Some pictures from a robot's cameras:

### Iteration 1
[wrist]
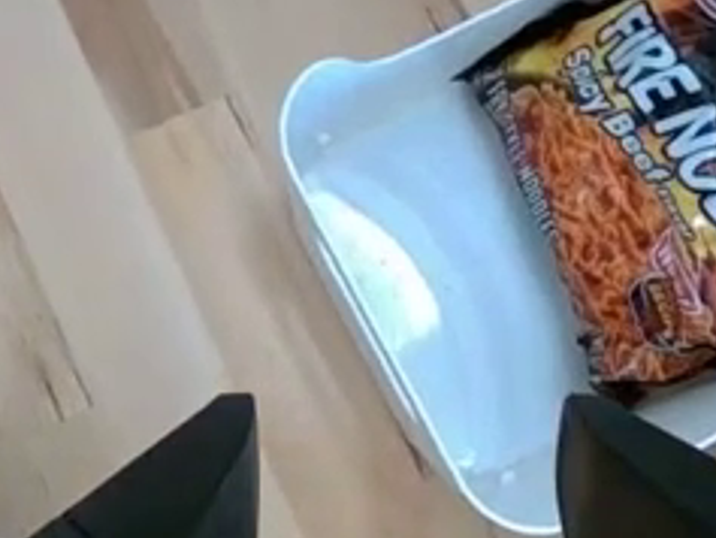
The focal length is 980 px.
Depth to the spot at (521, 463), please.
about 13.0 inches

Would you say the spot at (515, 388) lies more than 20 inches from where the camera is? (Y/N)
N


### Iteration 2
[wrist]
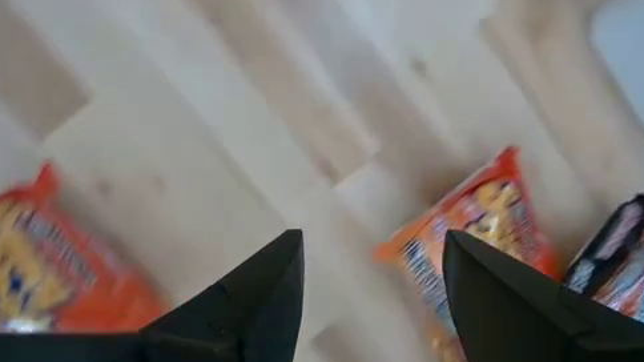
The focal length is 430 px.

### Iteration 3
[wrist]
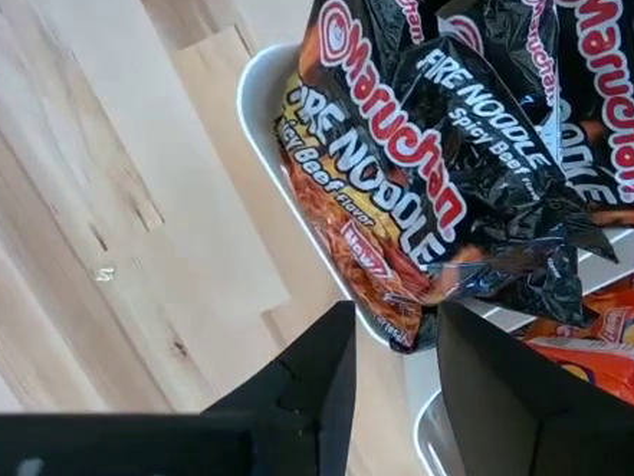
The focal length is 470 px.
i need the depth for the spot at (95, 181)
about 10.6 inches

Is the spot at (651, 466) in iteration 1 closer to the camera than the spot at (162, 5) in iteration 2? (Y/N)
Y

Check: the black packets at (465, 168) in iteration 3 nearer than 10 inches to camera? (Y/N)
Y

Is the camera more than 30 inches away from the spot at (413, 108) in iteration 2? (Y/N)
N

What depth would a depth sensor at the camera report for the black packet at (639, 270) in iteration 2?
about 11.5 inches

